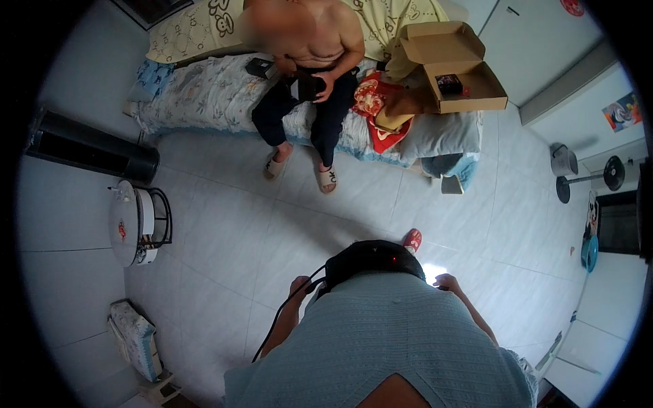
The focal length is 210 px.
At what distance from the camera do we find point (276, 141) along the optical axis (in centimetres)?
117.6

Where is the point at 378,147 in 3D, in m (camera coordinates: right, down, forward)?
(0.208, -0.314, 0.994)

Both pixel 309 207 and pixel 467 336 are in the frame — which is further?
pixel 309 207

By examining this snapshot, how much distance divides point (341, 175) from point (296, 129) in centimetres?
42.9

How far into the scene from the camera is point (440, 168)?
92.6 cm

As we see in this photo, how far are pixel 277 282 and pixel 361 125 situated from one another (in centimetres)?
117.7

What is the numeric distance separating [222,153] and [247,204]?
498 mm

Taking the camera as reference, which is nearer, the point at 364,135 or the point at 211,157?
the point at 364,135

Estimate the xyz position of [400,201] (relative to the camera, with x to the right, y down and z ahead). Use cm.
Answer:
(42.6, -6.6, 133.1)

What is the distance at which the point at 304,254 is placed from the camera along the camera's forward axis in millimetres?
1415

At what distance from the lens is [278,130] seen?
108.5cm

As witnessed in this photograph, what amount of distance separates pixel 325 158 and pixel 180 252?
1572 mm

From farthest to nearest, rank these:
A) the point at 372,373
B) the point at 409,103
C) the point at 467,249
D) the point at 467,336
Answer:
the point at 467,249 → the point at 409,103 → the point at 467,336 → the point at 372,373

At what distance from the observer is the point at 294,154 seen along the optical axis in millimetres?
1405

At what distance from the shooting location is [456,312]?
0.812 feet

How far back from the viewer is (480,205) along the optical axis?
1285 mm

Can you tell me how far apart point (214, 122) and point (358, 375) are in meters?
1.557

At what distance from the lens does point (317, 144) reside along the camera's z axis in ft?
3.404

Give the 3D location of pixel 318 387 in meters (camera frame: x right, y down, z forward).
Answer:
(-0.020, 0.197, 0.170)

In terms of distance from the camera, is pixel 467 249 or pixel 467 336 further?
pixel 467 249

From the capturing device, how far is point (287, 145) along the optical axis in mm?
1313

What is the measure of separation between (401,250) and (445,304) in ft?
0.816

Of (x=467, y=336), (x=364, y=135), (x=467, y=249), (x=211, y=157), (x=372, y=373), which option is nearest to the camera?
(x=372, y=373)
